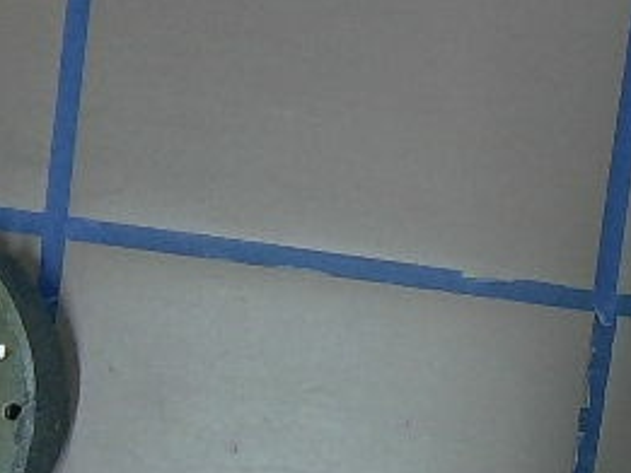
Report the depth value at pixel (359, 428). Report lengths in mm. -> 485 mm
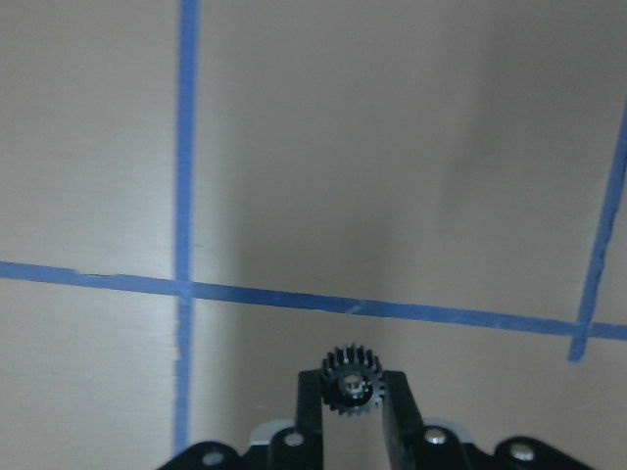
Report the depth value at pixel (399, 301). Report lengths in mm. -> 273 mm
